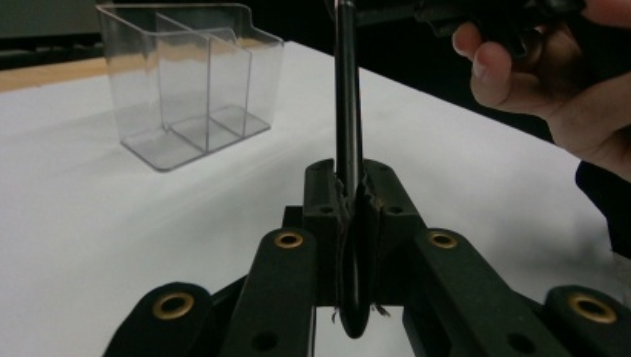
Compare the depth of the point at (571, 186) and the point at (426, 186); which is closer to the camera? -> That would be the point at (426, 186).
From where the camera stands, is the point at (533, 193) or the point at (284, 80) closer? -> The point at (533, 193).
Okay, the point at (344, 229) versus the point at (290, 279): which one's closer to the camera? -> The nearer one is the point at (290, 279).
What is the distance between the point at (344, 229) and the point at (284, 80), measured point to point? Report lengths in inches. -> 15.2 in or so.
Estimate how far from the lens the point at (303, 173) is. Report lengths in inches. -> 11.1 in.
